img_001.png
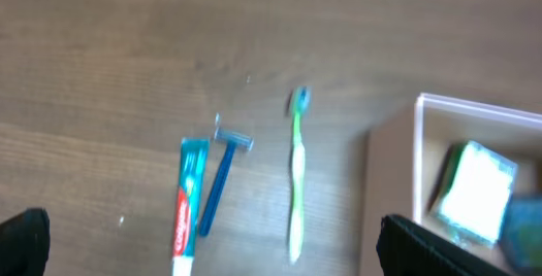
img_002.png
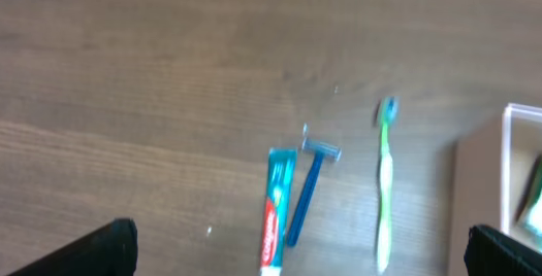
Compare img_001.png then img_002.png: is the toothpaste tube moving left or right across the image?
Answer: right
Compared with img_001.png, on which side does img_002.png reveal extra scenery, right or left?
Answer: left
